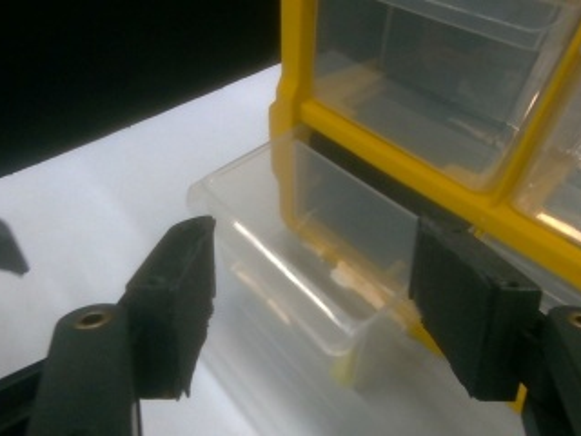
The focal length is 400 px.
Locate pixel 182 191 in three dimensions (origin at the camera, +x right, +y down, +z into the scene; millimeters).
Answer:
(-99, -24, 360)

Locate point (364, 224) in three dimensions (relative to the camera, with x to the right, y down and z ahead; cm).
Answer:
(4.3, 0.4, 23.4)

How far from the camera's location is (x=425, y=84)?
0.187 metres

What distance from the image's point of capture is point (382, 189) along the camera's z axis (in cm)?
22.3

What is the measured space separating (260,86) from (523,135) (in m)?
0.386

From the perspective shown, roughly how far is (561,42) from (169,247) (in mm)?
134

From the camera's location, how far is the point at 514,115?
0.162 meters

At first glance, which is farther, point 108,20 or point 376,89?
point 108,20

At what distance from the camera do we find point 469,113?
0.176 m

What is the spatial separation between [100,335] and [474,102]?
0.562 ft

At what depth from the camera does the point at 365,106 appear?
0.700ft

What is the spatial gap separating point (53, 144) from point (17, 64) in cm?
8.3

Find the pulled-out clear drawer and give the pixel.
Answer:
[302, 246]

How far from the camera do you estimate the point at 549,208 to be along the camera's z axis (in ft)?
0.551

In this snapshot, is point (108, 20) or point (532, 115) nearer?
point (532, 115)

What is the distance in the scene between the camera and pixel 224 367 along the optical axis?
24.8 cm

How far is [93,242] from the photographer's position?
317 mm

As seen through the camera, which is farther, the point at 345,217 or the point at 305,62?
the point at 345,217
